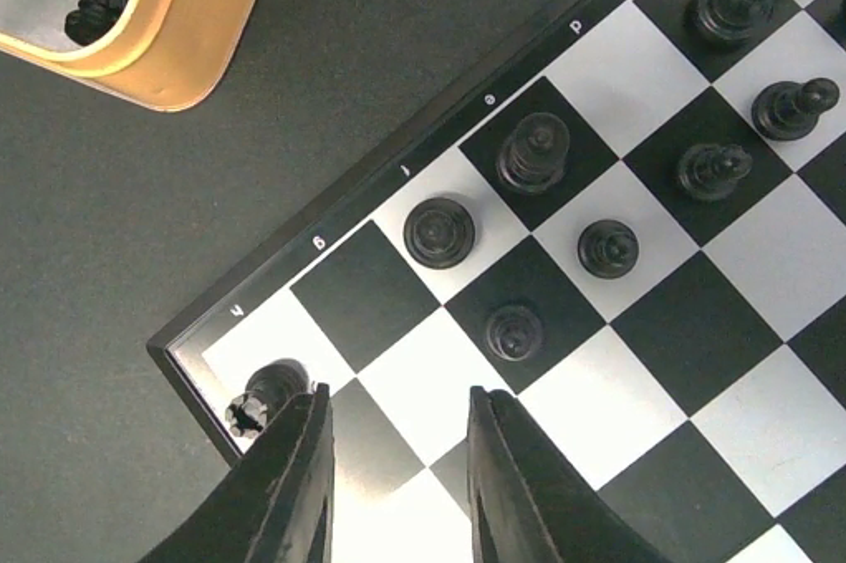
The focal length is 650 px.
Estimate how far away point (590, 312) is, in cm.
17.4
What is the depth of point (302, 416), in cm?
8.3
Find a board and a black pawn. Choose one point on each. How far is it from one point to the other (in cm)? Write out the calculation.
Board: pixel (727, 388), depth ≈ 16.7 cm
Black pawn: pixel (610, 240), depth ≈ 16.6 cm
Difference across the image ≈ 5.0 cm
Depth difference = 16.7 − 16.6 = 0.1 cm
Total distance = √(difference across the image² + depth difference²) = √(5.0² + 0.1²) = 5.0 cm
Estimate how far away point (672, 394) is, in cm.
16.9
